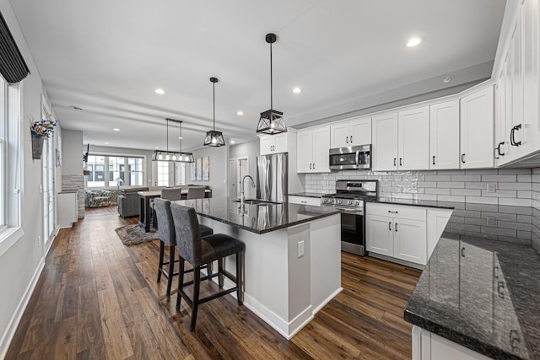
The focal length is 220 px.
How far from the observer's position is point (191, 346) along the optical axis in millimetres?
1669

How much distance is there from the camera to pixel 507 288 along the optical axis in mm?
755

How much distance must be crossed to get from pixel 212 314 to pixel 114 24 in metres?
2.80

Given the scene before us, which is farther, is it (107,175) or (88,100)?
(107,175)

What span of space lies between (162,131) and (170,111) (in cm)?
218

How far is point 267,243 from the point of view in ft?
6.35

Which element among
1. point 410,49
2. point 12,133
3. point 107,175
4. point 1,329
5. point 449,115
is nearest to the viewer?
point 1,329

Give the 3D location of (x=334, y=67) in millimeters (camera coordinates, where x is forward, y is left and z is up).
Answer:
(2805, -814, 1415)

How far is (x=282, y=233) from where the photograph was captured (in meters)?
1.79

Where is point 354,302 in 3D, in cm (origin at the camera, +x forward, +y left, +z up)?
(223, -85, -123)

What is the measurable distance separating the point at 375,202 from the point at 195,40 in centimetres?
311

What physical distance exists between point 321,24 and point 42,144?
3280mm

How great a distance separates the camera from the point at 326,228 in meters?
2.22

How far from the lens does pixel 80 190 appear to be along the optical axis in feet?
21.3

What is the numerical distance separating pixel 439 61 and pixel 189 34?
283 centimetres

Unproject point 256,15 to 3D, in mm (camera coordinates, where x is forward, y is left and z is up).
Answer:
(1921, 113, 1420)

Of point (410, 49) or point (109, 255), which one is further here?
point (109, 255)

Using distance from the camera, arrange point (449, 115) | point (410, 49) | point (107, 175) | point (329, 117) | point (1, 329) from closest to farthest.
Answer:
1. point (1, 329)
2. point (410, 49)
3. point (449, 115)
4. point (329, 117)
5. point (107, 175)

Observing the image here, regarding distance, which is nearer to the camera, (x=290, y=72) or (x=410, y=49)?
(x=410, y=49)

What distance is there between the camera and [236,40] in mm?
2242

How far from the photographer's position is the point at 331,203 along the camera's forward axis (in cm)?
379

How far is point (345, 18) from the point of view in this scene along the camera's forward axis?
195 cm

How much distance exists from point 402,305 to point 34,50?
15.3ft
